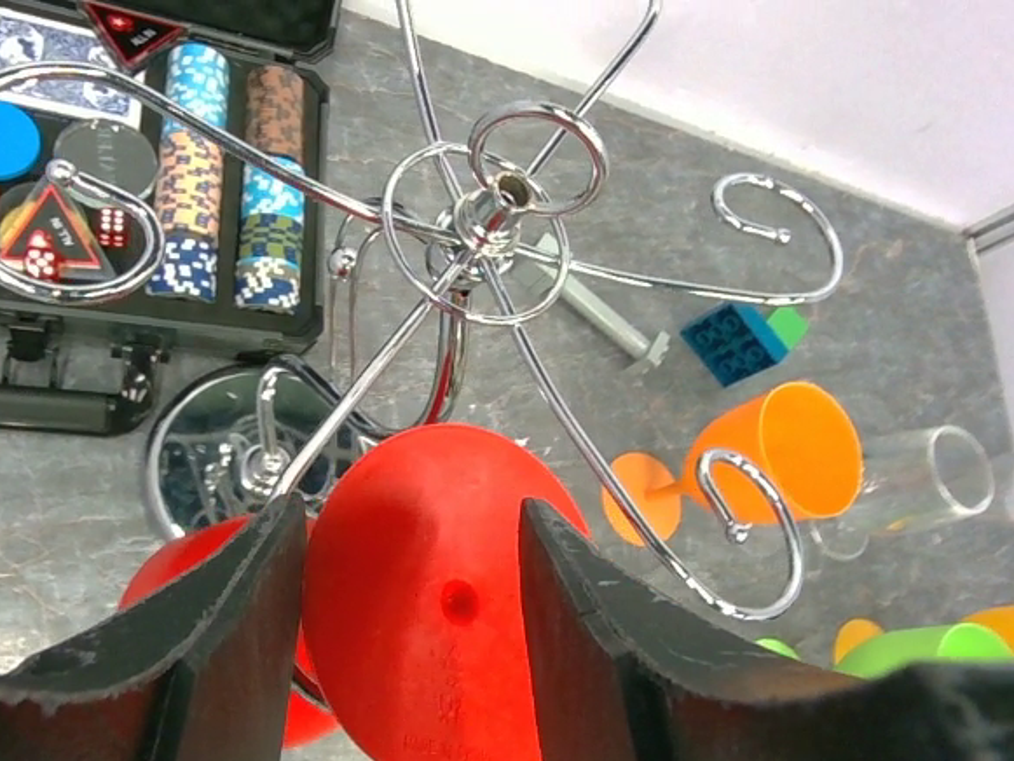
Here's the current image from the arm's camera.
If the image is given a quarter turn counterclockwise, would the blue block seen at column 728, row 335 end up below or above the orange foot disc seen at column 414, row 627?
Answer:
above
Starting at the blue block seen at column 728, row 335 in the picture, which direction, right or left, leads horizontally to the orange foot disc?
Answer:
left
If this photo were converted to a disparity image with closer points shown lighter, which would be darker, the orange foot disc or the blue block seen at column 728, row 335?
Answer:
the blue block
